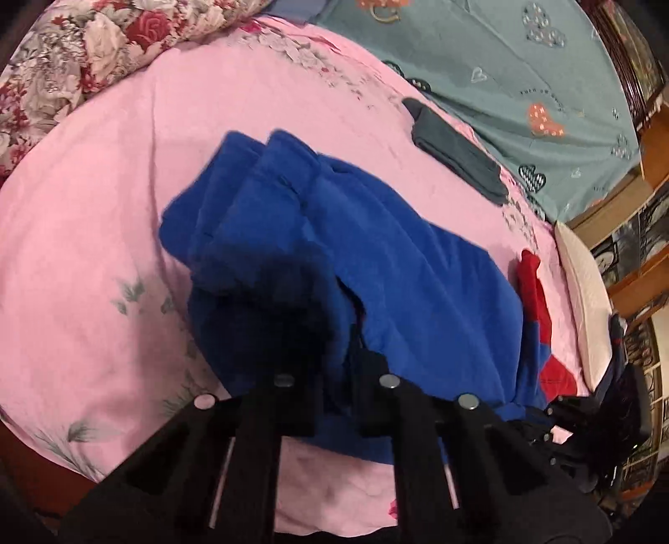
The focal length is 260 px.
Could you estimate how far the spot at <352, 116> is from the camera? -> 31.1 cm
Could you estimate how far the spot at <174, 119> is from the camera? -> 16.7 cm
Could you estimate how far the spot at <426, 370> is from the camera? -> 14.2 cm
